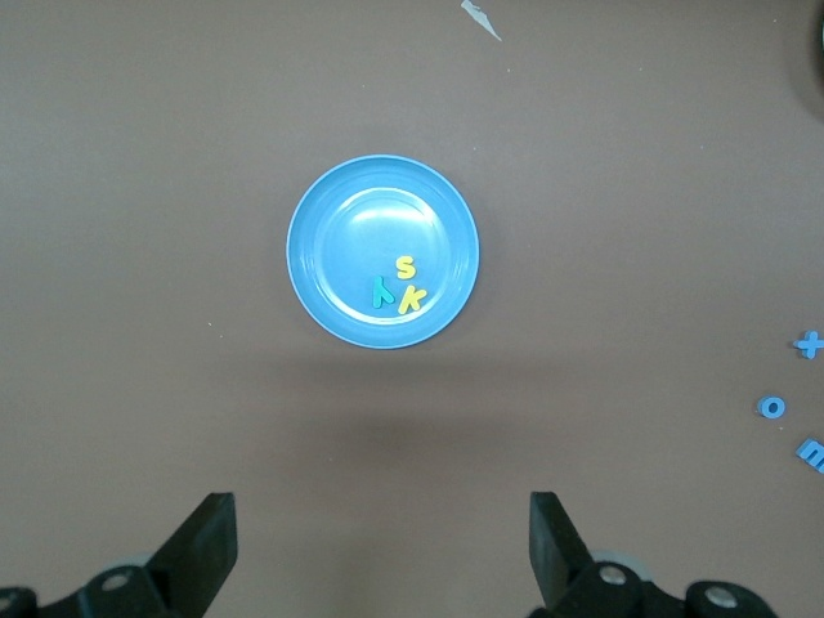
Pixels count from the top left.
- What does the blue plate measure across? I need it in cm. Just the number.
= 19.8
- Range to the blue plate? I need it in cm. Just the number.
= 52.9
